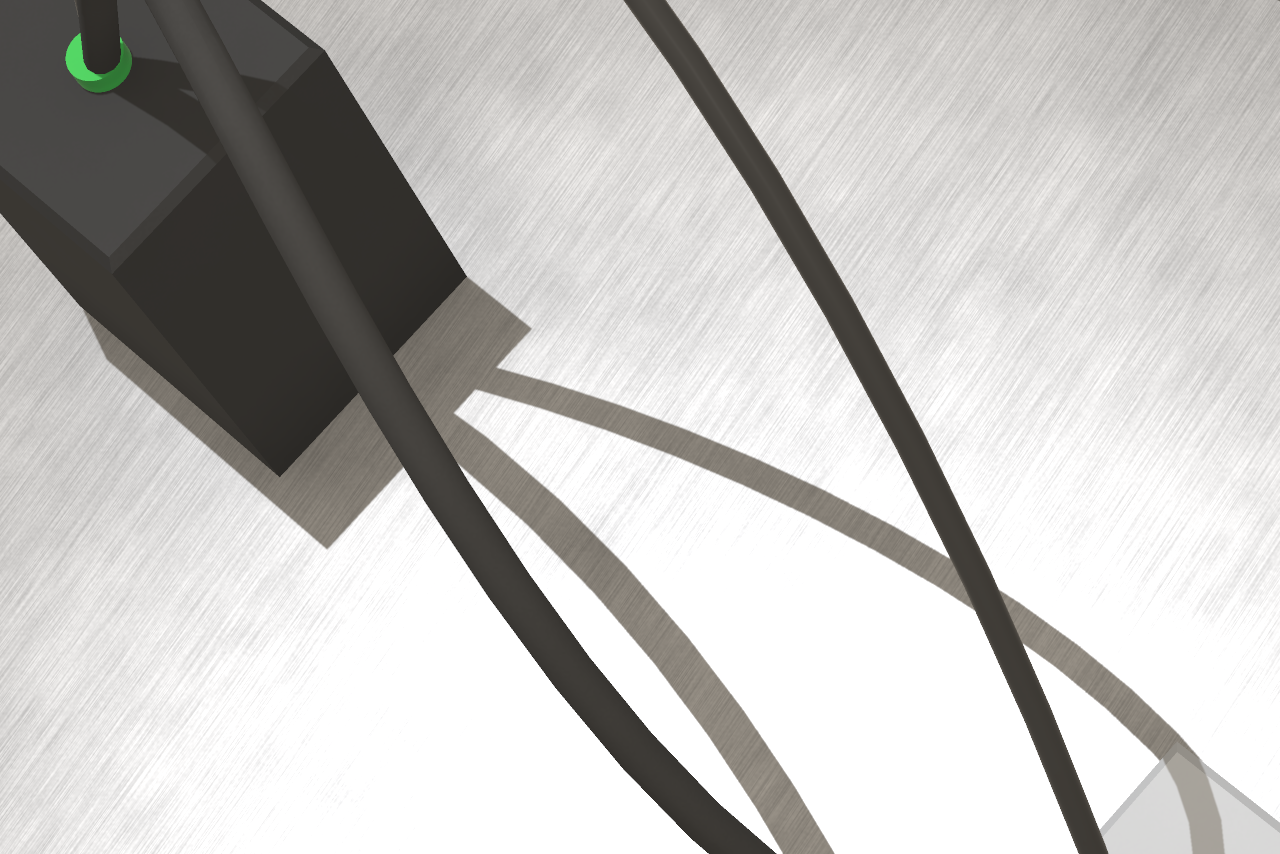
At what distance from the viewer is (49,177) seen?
78.8 centimetres

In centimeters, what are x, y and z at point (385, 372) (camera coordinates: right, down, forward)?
(-3.9, -0.8, 60.3)

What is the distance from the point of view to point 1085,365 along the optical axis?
84.8 cm

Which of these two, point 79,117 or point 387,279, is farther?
point 387,279

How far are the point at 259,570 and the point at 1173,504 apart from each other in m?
0.203

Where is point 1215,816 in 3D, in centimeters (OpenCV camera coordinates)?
(11.3, 7.6, 76.5)

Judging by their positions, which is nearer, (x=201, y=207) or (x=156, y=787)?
(x=201, y=207)

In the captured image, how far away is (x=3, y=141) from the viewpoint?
0.794m

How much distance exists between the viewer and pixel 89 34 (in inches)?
30.12

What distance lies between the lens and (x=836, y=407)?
857 millimetres

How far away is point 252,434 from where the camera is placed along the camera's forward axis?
85.8cm

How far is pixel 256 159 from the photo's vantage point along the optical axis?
1.965ft

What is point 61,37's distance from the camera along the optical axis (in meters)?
0.801

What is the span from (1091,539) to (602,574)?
10.7cm

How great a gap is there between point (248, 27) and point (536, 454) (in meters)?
0.129

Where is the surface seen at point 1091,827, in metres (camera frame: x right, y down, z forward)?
(0.083, 0.073, 0.718)

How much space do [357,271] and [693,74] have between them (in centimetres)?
25.4

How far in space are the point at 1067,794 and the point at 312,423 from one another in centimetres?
23.4

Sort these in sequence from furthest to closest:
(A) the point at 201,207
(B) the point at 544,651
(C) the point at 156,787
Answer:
(C) the point at 156,787, (A) the point at 201,207, (B) the point at 544,651

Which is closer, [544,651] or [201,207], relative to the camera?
[544,651]

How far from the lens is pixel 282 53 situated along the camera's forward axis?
78.7cm

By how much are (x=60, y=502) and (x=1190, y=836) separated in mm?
278

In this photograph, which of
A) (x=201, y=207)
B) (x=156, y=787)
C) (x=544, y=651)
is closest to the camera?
(x=544, y=651)
